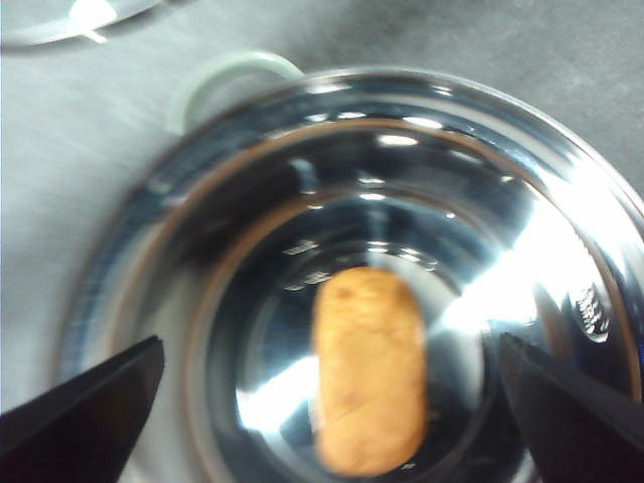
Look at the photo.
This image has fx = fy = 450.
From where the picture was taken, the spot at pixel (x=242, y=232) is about 22.8 cm away.
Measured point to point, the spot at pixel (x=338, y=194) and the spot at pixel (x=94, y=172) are 22.7 cm apart.
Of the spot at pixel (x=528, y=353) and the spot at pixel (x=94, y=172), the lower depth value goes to the spot at pixel (x=528, y=353).
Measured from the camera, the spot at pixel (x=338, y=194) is 23.1 cm away.
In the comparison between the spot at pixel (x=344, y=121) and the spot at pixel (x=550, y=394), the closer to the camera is the spot at pixel (x=550, y=394).
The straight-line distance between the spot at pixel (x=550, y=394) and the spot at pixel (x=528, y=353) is 1.1 cm.
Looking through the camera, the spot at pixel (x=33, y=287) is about 33.6 cm away.
